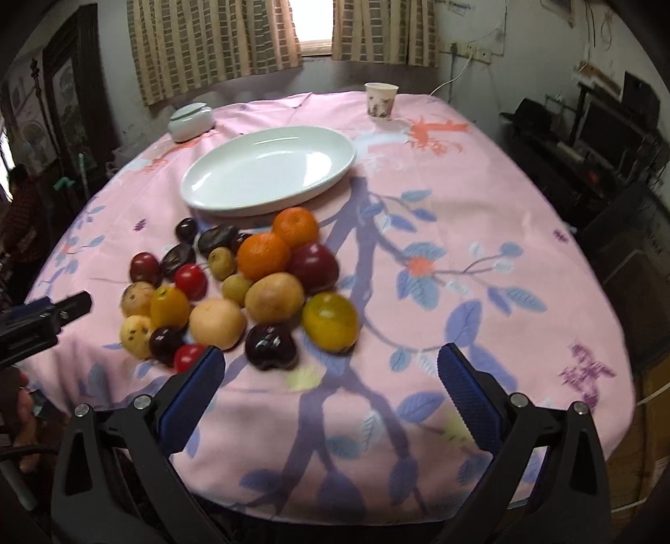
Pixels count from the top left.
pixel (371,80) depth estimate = 96.0cm.
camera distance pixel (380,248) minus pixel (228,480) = 13.5cm.
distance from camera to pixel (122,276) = 24.6cm.
